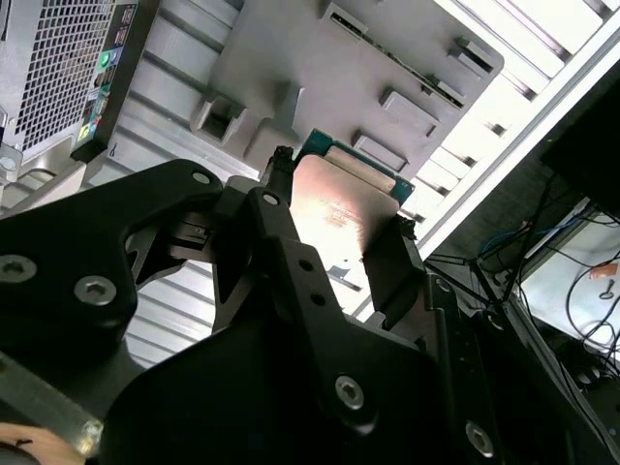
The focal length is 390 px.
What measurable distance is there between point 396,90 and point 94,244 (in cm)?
32.8

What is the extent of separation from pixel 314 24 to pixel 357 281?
288mm

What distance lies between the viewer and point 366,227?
5.87 inches

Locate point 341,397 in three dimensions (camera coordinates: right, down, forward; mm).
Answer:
(5, 27, 61)

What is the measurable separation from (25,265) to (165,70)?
0.337 metres

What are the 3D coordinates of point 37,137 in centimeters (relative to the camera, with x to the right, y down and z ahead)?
(-18.7, -6.5, 26.2)

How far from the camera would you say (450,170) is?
1.301ft

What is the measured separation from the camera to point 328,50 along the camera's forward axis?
13.07 inches

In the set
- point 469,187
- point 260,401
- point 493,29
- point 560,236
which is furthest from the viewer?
point 560,236

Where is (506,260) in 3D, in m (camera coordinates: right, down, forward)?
(0.726, 0.108, 1.403)

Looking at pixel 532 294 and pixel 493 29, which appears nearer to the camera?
pixel 493 29

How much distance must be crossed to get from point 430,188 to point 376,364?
14.10 inches

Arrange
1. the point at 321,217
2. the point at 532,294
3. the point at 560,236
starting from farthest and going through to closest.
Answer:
the point at 532,294, the point at 560,236, the point at 321,217

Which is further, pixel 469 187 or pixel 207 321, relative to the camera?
pixel 207 321

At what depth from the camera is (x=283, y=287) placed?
3.10 inches

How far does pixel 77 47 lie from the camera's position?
0.253 meters

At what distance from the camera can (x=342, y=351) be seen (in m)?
0.069

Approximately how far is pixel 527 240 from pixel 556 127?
37.4cm

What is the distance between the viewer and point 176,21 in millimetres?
328

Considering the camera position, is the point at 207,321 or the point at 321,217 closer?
the point at 321,217

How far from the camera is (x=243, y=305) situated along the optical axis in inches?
3.60

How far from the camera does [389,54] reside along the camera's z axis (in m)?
0.321

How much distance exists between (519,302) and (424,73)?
42.22 inches
